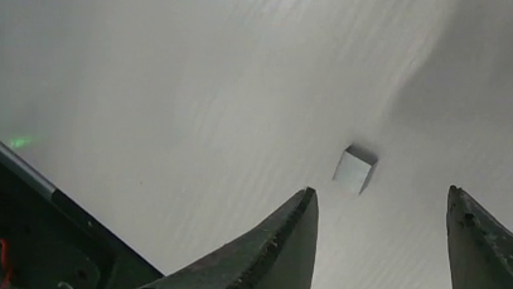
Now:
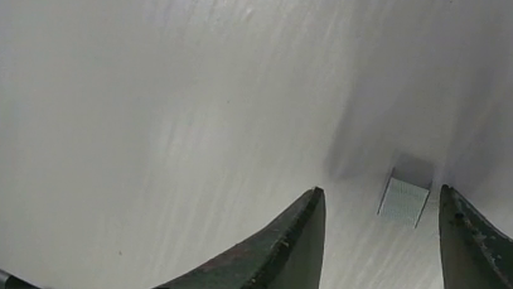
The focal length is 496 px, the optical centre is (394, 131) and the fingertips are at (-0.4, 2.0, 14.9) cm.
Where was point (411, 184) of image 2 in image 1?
[358, 159]
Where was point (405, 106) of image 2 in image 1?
[360, 98]
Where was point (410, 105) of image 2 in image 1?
[364, 97]
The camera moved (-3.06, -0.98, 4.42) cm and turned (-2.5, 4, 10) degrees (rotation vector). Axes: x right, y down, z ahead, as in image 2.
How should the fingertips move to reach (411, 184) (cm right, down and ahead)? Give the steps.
Match in image 1: (358, 159)
Lens distortion: small
Corrected for the turn = (358, 159) rotated by (2.5, -4, -10) degrees = (327, 146)
Parallax in x = 327 − 411 = -84 px
Pixels from centre = 327 − 394 = -67 px
Depth = (focal length × move right − pixels from centre × move ahead) ÷ parallax = (496 × (-3.06) − (-67) × 4.42) ÷ (-84) = (-1517.76 − (-296.14)) ÷ (-84) = -1221.62 ÷ (-84) = 14.5 cm
Right of the camera = (x − centre x) × depth ÷ focal length = (411 − 394) × 14.5 ÷ 496 = 0.5 cm
Down from the camera = (y − centre y) × depth ÷ focal length = (184 − 131) × 14.5 ÷ 496 = 1.5 cm
Offset = (right, down, depth) − fingertips = (0.5, 1.5, 14.5) − (-0.4, 2.0, 14.9) = (0.9, -0.5, -0.4) cm
Between the fingers? yes
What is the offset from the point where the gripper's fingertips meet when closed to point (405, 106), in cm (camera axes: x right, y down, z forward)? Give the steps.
Match in image 1: (360, 98)
Lens distortion: small
Corrected for the turn = (360, 98) rotated by (2.5, -4, -10) degrees = (318, 85)
Parallax in x = 318 − 405 = -87 px
Pixels from centre = 318 − 394 = -76 px
Depth = (focal length × move right − pixels from centre × move ahead) ÷ parallax = (496 × (-3.06) − (-76) × 4.42) ÷ (-87) = (-1517.76 − (-335.92)) ÷ (-87) = -1181.84 ÷ (-87) = 13.6 cm
Right of the camera = (x − centre x) × depth ÷ focal length = (405 − 394) × 13.6 ÷ 496 = 0.3 cm
Down from the camera = (y − centre y) × depth ÷ focal length = (106 − 131) × 13.6 ÷ 496 = -0.7 cm
Offset = (right, down, depth) − fingertips = (0.3, -0.7, 13.6) − (-0.4, 2.0, 14.9) = (0.7, -2.7, -1.3) cm
Between the fingers? no
